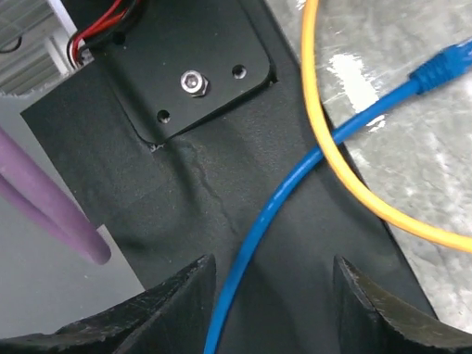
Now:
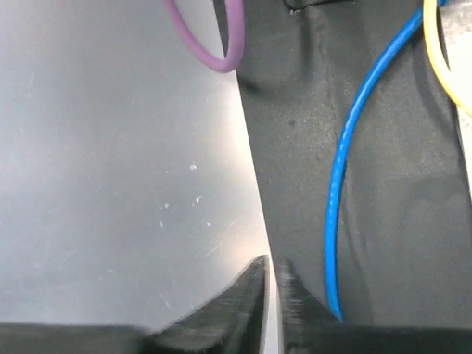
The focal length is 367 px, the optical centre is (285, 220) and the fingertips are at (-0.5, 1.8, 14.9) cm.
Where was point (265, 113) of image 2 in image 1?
[163, 271]
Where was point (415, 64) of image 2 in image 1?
[325, 184]
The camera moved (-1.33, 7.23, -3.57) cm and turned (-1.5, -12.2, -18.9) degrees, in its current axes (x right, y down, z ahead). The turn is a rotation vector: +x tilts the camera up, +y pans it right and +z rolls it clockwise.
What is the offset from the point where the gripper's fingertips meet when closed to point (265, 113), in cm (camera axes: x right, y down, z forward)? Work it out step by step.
In image 1: (163, 271)
Lens distortion: small
With the camera's turn undone = (163, 271) rotated by (1.5, 12.2, 18.9) degrees = (236, 231)
Disparity in y = 231 - 113 = 118 px
Pixels from centre = 231 - 220 = 11 px
Depth = (focal length * move down - pixels from centre * move ahead) / disparity = (367 * 7.23 - 11 * (-3.57)) / 118 = (2653.41 - (-39.27)) / 118 = 2692.68 / 118 = 22.8 cm
Right of the camera = (x - centre x) * depth / focal length = (265 - 285) * 22.8 / 367 = -1.2 cm
Down from the camera = (y - centre y) * depth / focal length = (113 - 220) * 22.8 / 367 = -6.6 cm
Offset = (right, down, depth) - fingertips = (-1.2, -6.6, 22.8) - (-0.5, 1.8, 14.9) = (-0.7, -8.4, 7.9) cm
Between the fingers? no
